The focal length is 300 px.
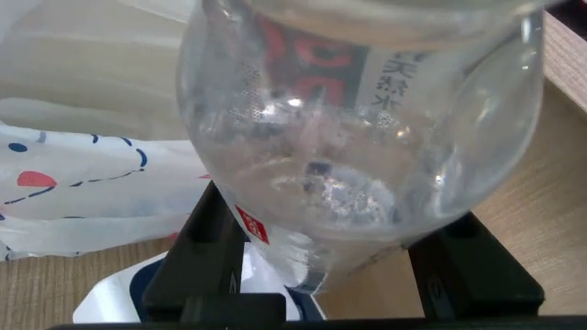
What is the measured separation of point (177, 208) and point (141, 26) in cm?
16.4

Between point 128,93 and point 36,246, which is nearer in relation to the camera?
point 36,246

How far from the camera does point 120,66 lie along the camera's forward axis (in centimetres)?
25.3

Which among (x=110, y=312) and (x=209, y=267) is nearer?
(x=209, y=267)

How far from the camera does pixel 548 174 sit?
27.0cm

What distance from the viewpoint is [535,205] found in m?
0.285

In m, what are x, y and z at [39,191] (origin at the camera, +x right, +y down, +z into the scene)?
(-0.112, 0.012, 0.131)

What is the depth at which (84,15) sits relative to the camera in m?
0.218

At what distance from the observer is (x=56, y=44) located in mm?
219

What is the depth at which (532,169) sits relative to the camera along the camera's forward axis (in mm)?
280

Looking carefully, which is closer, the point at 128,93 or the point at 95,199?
the point at 95,199

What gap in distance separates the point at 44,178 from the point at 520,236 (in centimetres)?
38.4

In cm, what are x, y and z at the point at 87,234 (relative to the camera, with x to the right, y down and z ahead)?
(-10.9, 3.8, 15.7)

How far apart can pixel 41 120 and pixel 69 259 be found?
0.101 m

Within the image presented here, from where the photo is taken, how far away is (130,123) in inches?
9.88

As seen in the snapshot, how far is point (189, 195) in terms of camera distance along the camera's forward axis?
168 mm

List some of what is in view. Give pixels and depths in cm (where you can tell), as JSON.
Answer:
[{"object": "bottle", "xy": [357, 119]}, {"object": "scanner", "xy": [120, 293], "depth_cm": 13.8}]

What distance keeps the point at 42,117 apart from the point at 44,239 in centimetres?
10.3
